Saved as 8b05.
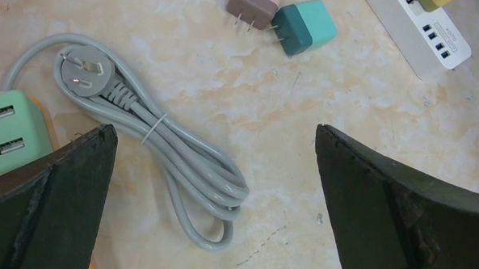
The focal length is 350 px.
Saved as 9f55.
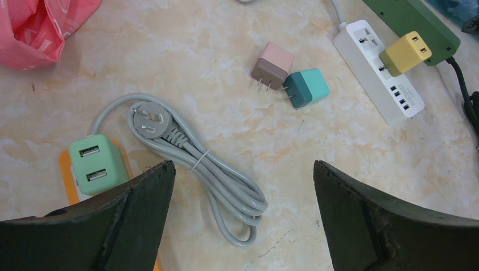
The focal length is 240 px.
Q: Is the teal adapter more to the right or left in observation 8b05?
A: left
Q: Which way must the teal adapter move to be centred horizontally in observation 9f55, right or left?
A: right
